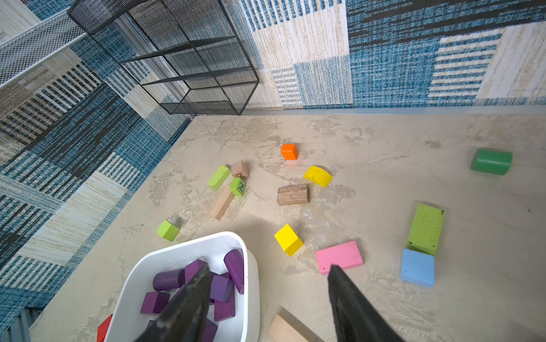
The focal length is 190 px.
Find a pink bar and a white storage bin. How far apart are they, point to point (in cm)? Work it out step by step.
Pink bar: pixel (342, 255), depth ~ 27.6 cm
White storage bin: pixel (207, 248), depth ~ 35.1 cm
Offset in the image plane ~ 21.9 cm
Depth offset = 35.1 - 27.6 = 7.5 cm
Total distance = sqrt(offset in the image plane**2 + depth offset**2) = sqrt(21.9**2 + 7.5**2) = 23.1 cm
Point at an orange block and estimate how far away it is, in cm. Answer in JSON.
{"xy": [289, 150], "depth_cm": 41.6}
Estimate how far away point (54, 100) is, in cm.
51.7
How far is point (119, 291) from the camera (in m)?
0.425
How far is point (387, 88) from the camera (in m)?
0.409
